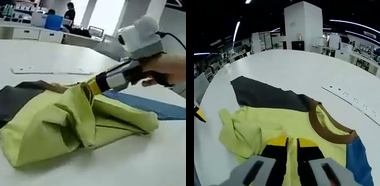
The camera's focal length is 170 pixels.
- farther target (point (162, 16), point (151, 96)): Point (162, 16).
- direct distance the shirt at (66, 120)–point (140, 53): 17.5 centimetres.
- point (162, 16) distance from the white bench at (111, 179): 574.3 centimetres.
